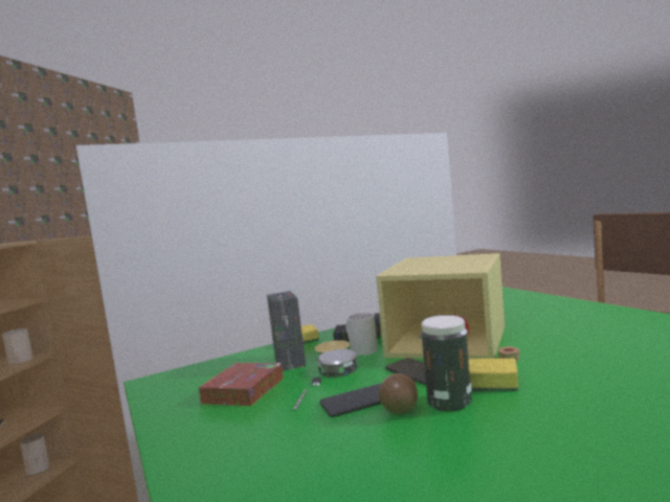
Range to pixel (365, 300)? [inches] Just the number. -> 66.5
Camera distance of pixel (494, 431)? [inches] Just the number. -> 28.0
Depth to the can at (337, 363), please. [inches] Just the number. -> 39.4
How much larger is the depth of the box at (286, 329) than that of pixel (511, 364)? [inches] Just the number. -> 8.6
what is distance of pixel (351, 317) to the camera
[inches] Just the number. -> 46.0
Where along the depth axis is the phone at (351, 401), counting from the camera? [inches] Just the number. -> 34.2
Guess how far pixel (611, 398) is from the lens. [inches] Just the number. -> 29.9
